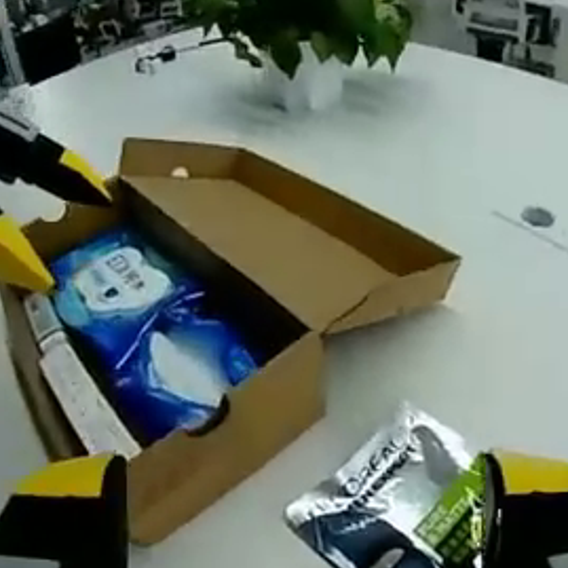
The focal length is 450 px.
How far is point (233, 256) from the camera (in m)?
0.307
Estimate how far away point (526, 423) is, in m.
0.272
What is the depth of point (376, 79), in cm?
85.1
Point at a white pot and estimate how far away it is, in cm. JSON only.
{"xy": [315, 87], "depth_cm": 71.0}
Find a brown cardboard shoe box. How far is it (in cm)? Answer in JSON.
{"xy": [296, 262], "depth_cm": 33.6}
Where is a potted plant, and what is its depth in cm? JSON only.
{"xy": [296, 13], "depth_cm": 58.7}
